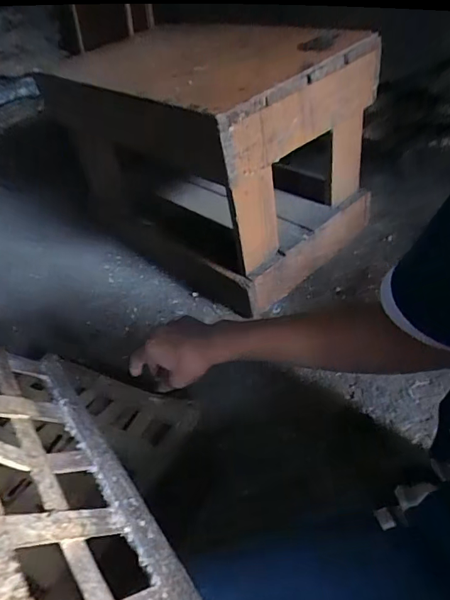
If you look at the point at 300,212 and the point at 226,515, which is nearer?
the point at 226,515

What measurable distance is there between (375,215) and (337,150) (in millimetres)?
230

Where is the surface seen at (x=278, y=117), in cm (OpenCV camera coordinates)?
(9.1, -30.9, 74.3)

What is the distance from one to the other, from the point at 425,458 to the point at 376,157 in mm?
670

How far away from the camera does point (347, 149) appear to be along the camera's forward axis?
3.041 feet

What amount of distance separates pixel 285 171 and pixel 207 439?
69.3 cm

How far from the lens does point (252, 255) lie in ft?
3.374

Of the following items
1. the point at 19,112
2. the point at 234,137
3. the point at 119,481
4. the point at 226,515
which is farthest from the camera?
the point at 19,112

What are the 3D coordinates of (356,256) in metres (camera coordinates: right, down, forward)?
(0.302, -0.099, 1.009)

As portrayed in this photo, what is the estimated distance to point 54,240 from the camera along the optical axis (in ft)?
4.154

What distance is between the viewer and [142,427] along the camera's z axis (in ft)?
2.252

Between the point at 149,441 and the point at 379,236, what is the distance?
0.717 metres

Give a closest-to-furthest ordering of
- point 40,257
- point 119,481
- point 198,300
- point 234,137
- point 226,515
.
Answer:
point 119,481 < point 226,515 < point 234,137 < point 198,300 < point 40,257

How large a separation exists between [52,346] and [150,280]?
0.283 m

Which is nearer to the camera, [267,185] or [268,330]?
[268,330]

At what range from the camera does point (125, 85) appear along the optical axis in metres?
0.816

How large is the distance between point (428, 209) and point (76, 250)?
0.935 meters

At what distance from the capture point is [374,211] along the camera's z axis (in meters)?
1.049

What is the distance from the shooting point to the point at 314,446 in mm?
693

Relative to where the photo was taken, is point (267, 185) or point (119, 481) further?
point (267, 185)

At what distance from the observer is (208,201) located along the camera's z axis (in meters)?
1.198

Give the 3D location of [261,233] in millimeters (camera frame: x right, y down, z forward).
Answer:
(81, -149, 986)

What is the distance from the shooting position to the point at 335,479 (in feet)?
2.130
